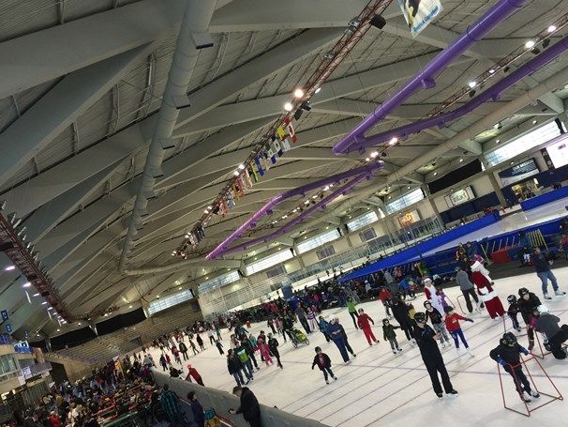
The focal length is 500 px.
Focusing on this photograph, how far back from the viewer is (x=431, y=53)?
26.0 meters

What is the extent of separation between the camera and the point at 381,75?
24.7 meters

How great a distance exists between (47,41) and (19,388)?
36.9m

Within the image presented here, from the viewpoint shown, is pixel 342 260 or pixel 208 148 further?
pixel 342 260

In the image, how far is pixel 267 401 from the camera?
14.9 metres

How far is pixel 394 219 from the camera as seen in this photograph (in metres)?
62.7

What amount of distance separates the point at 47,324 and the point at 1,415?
35.3m

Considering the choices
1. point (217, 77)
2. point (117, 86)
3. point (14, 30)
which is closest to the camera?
point (14, 30)

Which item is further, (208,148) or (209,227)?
(209,227)

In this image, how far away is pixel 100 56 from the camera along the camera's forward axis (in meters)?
9.72

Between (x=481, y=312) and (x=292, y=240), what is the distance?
2440 inches

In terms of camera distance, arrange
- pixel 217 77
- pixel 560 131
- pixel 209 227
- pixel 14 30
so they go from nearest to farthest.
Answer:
pixel 14 30 < pixel 217 77 < pixel 560 131 < pixel 209 227

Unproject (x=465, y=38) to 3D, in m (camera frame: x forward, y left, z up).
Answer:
(15.02, -5.47, 5.25)

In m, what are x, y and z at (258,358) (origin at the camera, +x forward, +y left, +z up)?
(23.84, 1.24, -6.98)

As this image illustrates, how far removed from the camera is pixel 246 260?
259 ft

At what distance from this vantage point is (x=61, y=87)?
11490mm

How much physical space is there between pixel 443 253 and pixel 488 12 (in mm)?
16056

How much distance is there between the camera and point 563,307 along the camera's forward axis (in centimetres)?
1217

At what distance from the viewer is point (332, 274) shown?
165 ft

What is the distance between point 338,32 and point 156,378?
18.2 m

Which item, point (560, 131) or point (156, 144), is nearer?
point (156, 144)

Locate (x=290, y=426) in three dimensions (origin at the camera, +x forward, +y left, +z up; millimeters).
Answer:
(8445, -104, -3625)

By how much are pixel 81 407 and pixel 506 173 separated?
42.9m
